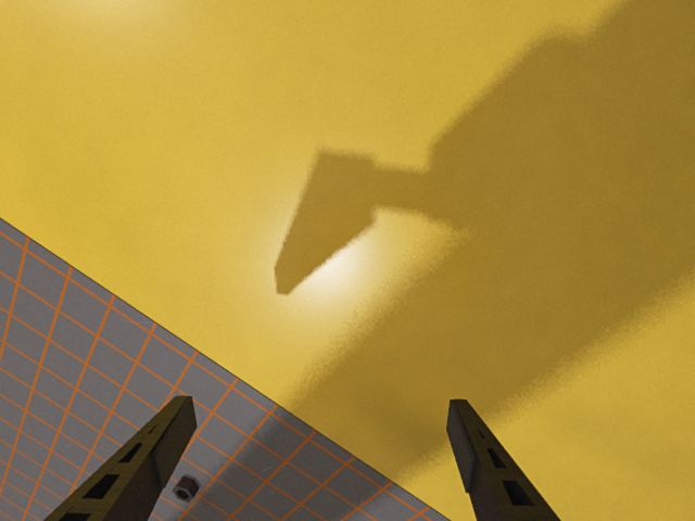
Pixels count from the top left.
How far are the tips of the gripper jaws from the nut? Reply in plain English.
roughly 6.4 inches
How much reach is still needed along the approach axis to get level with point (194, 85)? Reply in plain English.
It's 2.0 inches.
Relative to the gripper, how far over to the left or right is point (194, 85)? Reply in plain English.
Around 1.9 inches left.
